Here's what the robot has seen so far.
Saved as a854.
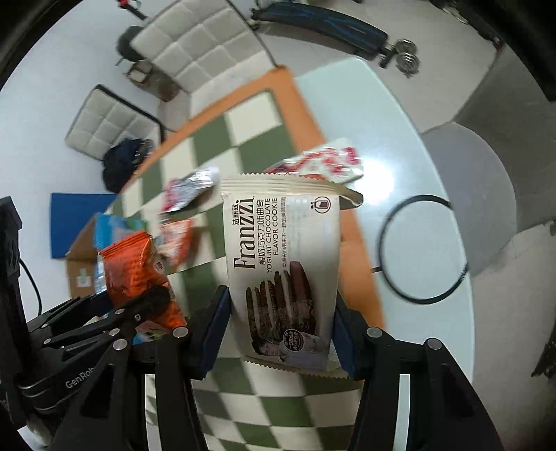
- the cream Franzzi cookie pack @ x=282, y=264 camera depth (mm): 94
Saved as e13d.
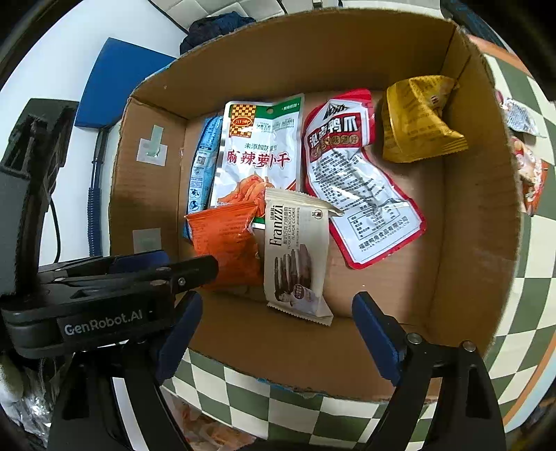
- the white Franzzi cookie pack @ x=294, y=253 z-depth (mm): 176
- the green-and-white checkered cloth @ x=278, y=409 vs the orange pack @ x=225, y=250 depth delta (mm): 48
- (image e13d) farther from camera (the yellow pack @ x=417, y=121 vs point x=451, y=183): point x=451, y=183
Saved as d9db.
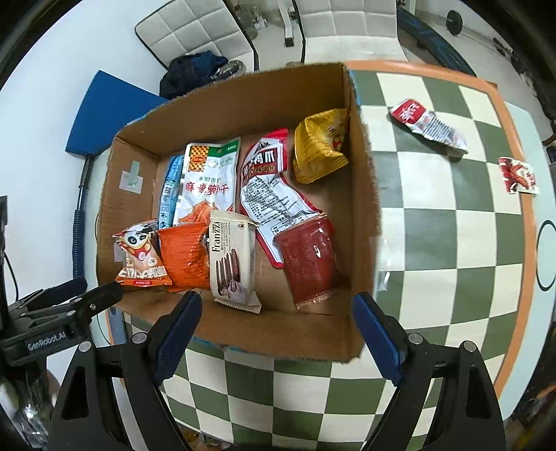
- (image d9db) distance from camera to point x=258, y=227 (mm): 248
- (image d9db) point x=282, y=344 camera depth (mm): 156
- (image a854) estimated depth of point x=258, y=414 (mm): 258
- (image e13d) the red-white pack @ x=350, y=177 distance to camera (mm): 164
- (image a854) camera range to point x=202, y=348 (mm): 67
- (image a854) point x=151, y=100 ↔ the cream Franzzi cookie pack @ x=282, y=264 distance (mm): 2034
